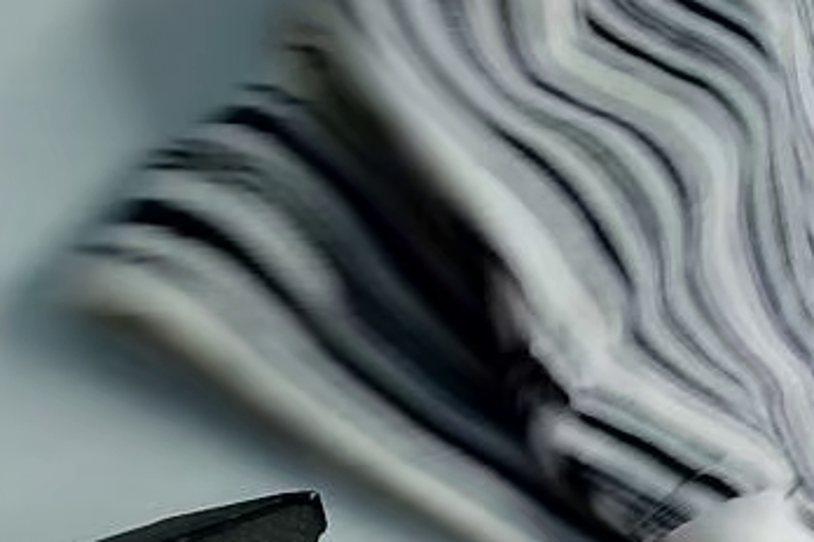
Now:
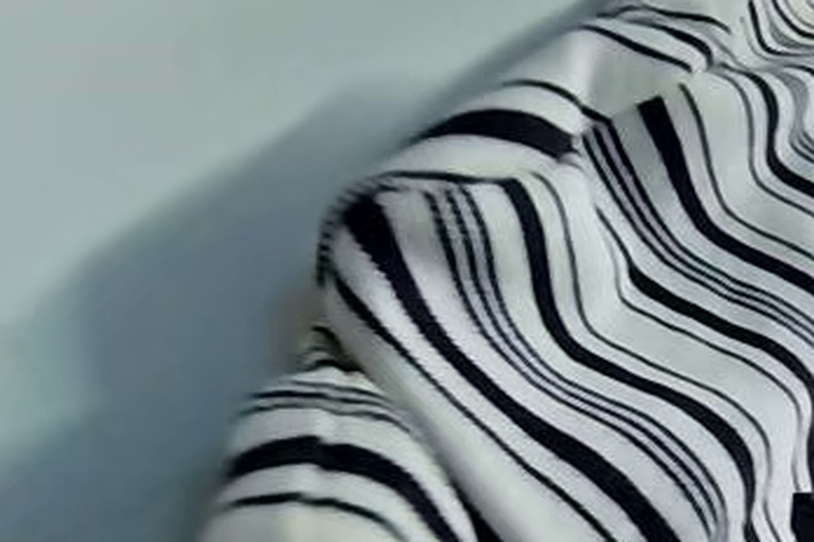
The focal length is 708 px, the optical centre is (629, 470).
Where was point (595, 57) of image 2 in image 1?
out of view
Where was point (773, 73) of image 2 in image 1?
out of view
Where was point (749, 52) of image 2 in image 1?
out of view
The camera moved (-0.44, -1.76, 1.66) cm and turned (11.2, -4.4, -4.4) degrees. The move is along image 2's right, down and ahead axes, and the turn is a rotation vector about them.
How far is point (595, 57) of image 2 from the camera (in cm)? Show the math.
Match in image 1: out of view, so can't triangulate
Depth by eye: about 11.3 cm
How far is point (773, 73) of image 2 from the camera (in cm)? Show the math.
Match in image 1: out of view, so can't triangulate
Depth by eye: about 13.9 cm
